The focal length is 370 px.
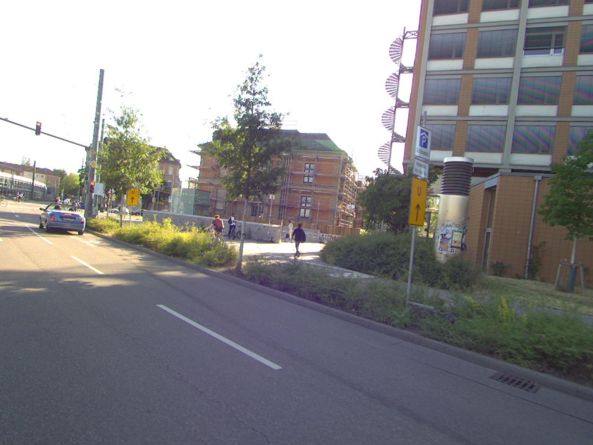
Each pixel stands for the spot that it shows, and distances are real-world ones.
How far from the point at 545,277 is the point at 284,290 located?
14.8 metres

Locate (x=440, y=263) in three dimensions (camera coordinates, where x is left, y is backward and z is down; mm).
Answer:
(-4907, -12678, 1335)

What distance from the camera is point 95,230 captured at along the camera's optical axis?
20.9 metres

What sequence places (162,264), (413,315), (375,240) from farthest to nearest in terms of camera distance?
(375,240)
(162,264)
(413,315)

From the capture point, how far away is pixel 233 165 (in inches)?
453

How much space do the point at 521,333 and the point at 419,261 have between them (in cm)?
716

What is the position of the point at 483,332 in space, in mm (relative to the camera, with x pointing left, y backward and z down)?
(-2939, -5854, 1662)

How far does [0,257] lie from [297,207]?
37830 mm

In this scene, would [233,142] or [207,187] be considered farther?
[207,187]

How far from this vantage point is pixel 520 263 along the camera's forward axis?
18.0 meters

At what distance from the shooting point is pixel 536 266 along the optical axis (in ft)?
57.8

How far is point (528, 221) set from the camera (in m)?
17.9

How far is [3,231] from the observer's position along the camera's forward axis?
15163mm

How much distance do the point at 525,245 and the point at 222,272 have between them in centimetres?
1498

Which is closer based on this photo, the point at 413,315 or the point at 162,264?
the point at 413,315

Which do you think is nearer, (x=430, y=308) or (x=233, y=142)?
(x=430, y=308)

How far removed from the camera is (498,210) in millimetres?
18420

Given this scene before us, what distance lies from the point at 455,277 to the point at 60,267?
1153 cm

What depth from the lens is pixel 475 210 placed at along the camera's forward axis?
22314mm

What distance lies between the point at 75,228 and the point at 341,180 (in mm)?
35059

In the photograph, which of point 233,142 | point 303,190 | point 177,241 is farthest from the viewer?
point 303,190

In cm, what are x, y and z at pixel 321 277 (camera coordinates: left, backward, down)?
(-56, -824, 119)

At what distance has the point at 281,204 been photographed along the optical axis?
150 feet
